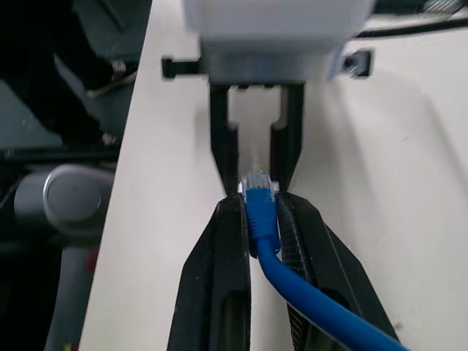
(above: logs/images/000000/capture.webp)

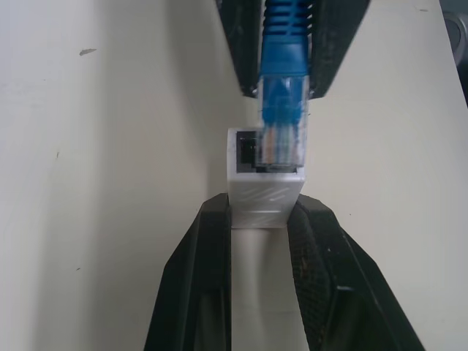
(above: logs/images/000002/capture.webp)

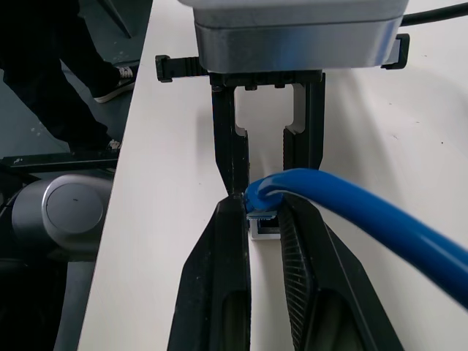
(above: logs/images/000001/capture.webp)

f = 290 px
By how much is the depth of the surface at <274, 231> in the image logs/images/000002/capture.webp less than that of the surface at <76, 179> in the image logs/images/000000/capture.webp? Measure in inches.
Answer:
9.3 inches.
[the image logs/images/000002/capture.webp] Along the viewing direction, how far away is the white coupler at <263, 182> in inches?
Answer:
2.9 inches.
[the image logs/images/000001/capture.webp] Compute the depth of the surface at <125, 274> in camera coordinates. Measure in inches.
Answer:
6.3 inches.
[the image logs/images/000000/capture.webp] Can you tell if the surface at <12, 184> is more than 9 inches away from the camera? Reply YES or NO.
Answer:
YES.
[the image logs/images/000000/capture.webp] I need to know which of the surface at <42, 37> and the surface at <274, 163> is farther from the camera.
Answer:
The surface at <42, 37>.
